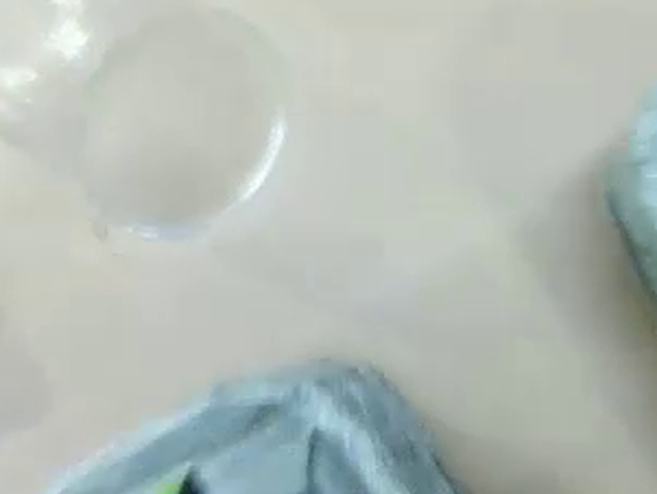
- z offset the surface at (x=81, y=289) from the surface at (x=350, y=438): 11.3 cm.
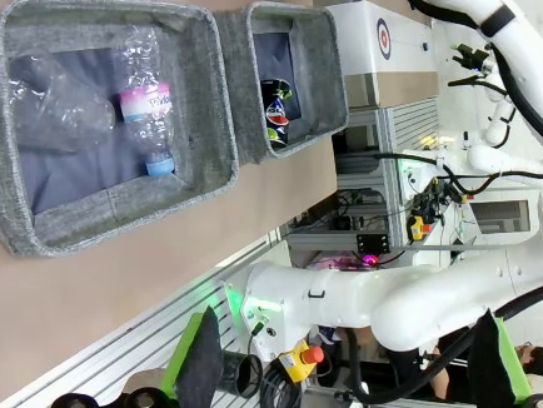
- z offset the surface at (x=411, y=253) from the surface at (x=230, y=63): 137.0 cm.
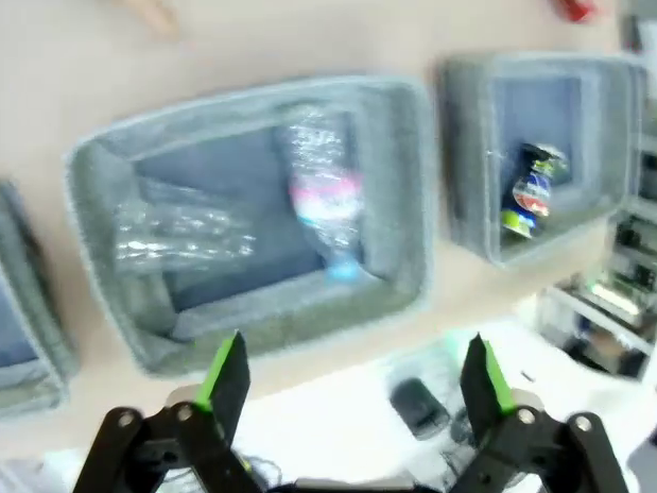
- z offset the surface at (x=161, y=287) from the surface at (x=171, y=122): 4.7 cm.
